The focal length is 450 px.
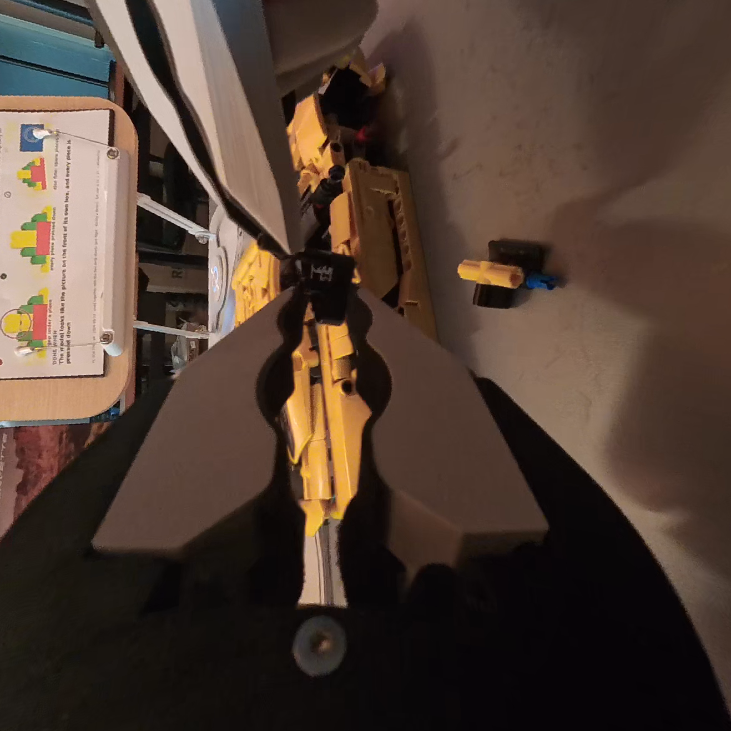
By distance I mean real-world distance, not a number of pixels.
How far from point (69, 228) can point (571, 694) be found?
1.725 feet

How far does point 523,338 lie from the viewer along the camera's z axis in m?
0.164

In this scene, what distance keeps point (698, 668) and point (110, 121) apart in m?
0.571

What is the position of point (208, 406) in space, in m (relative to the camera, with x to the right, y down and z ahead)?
(-0.031, 0.008, 0.086)

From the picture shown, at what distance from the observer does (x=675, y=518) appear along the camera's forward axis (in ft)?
0.409

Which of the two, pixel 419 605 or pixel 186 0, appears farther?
pixel 186 0

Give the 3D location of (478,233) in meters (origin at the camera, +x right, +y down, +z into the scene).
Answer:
(0.045, -0.054, 0.182)

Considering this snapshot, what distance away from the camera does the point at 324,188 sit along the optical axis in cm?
19.9

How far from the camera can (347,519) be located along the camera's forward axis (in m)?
0.198

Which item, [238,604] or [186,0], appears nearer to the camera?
[238,604]

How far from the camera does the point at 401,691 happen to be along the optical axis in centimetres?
4.9

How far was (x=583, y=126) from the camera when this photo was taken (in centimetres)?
14.2

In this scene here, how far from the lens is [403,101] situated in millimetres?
224

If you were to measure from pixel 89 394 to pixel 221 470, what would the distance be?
1.415 ft

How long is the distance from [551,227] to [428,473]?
0.112 m

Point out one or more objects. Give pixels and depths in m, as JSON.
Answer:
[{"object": "rounded wooden board", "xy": [6, 395], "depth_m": 0.414}]

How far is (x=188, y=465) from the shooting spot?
0.075m
